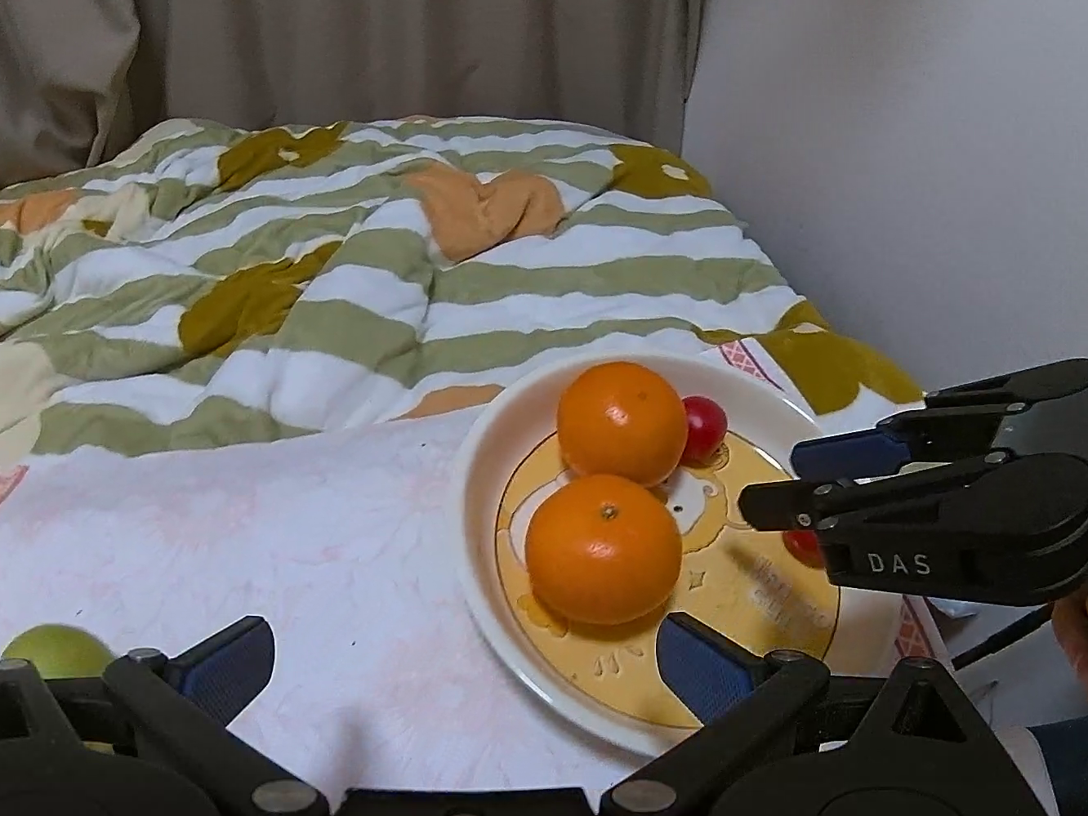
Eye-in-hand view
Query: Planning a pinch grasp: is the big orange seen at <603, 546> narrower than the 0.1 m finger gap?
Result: yes
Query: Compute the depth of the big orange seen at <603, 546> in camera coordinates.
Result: Its depth is about 21.0 cm.
